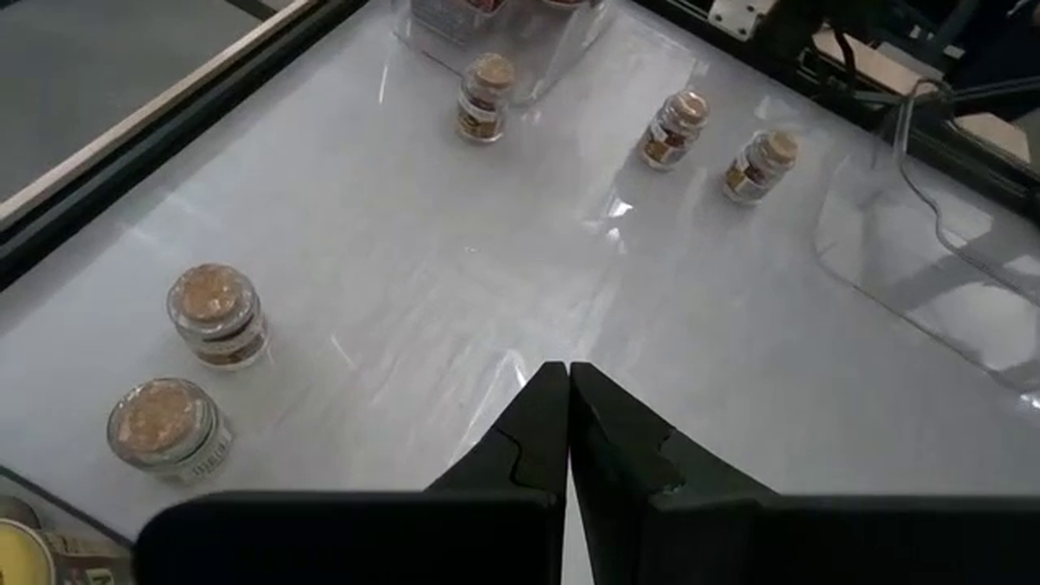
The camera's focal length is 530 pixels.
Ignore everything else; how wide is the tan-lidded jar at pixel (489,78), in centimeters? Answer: 3.5 centimeters
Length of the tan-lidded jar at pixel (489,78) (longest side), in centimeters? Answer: 6.6 centimeters
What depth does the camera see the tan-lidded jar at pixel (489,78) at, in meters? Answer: 0.383 meters
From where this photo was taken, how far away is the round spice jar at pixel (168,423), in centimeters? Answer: 22.4 centimeters
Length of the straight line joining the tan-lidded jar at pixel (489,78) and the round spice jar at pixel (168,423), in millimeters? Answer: 295 millimeters
